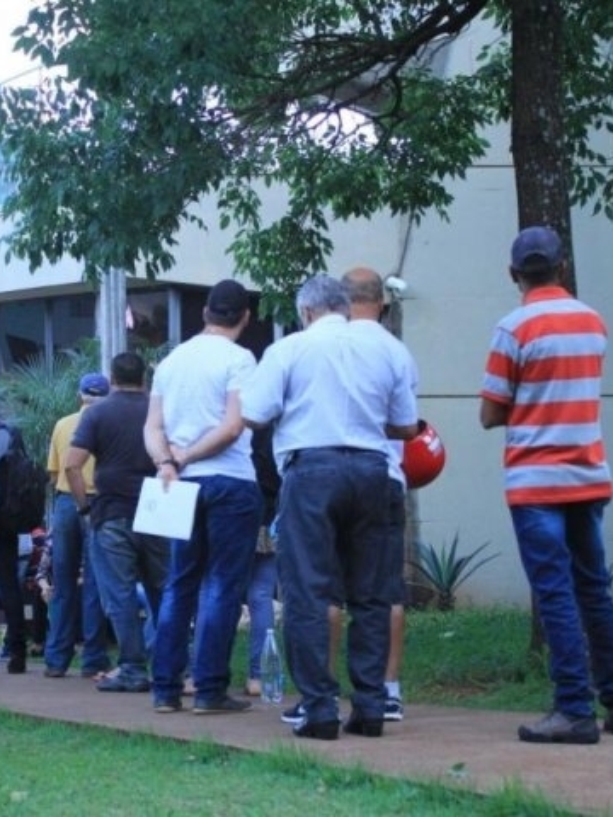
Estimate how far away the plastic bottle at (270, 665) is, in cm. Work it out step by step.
Opposite edges: (272, 627), (272, 703)
Physical size ≈ 35.3 cm
Apparent size = 703 − 627 = 76 px
Focal length ≈ 1510 px
Distance = focal length × physical size / apparent size = 1510 × 35.3 / 76 = 701.4 cm
